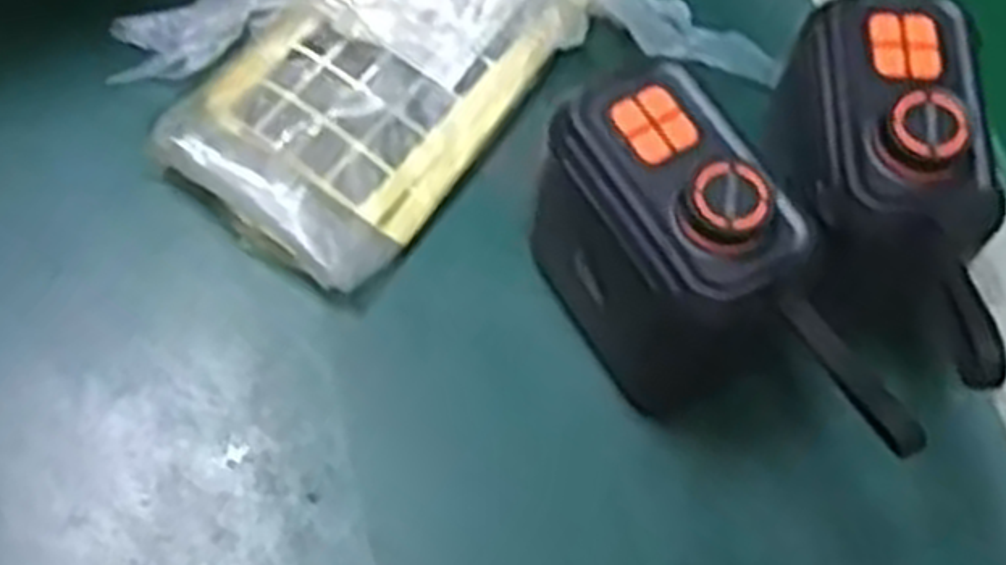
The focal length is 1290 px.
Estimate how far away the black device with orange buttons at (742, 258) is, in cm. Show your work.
Opposite edges: (638, 67), (905, 456)
True span ≈ 14.9 cm
Span in the image = sqrt((905 - 638)^2 + (456 - 67)^2) = 472 px
Distance from the camera = focal length * true span / span in the image = 1290 * 14.9 / 472 = 40.7 cm
